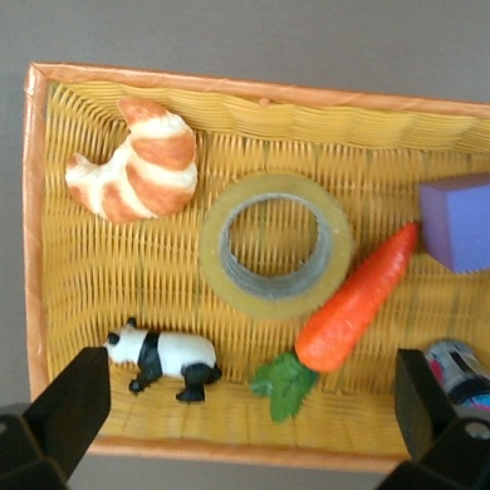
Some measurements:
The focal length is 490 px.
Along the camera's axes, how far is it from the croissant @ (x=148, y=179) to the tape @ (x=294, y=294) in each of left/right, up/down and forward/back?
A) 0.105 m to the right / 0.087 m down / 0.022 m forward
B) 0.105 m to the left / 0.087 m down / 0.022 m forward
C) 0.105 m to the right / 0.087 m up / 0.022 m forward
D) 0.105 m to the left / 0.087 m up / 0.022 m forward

A) 0.105 m to the right / 0.087 m down / 0.022 m forward

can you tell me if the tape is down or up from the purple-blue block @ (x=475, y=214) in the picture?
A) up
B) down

B) down

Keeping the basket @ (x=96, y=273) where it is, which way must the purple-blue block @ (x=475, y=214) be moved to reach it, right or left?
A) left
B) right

A) left

